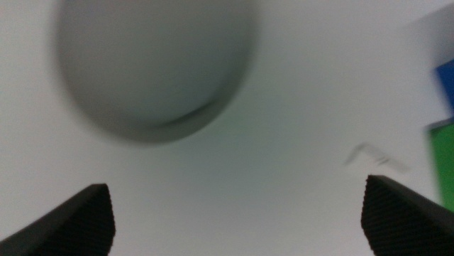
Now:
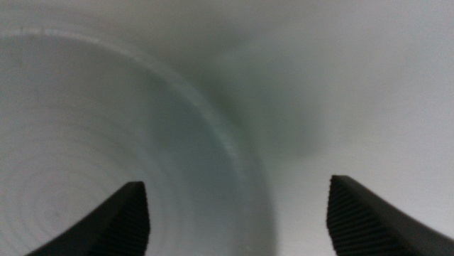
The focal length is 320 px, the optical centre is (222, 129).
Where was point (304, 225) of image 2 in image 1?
[284, 48]
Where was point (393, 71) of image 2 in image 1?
out of view
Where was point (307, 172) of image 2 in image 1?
[282, 18]
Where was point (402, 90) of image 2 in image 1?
out of view
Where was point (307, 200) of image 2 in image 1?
[284, 34]
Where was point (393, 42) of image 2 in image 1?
out of view
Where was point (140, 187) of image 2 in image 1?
on the gripper
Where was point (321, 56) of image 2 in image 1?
out of view
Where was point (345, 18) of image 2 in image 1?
out of view
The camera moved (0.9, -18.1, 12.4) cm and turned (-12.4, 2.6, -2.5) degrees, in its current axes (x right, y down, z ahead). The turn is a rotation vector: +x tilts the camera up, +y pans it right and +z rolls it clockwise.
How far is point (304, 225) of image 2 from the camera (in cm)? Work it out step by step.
In image 1: (284, 48)
Lens distortion: small
Without the rotation = (284, 48) rotated by (12.4, -2.6, 2.5) degrees = (279, -27)
Parallax in y = -27 − 225 = -252 px
Pixels from centre = -27 − 129 = -156 px
Depth = (focal length × move down − pixels from centre × move ahead) / parallax = (320 × (-18.1) − (-156) × 12.4) / (-252) = (-5792 − (-1934.4)) / (-252) = -3857.6 / (-252) = 15.3 cm
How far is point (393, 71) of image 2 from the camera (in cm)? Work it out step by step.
In image 1: out of view, so can't triangulate
Depth ≈ 13.6 cm
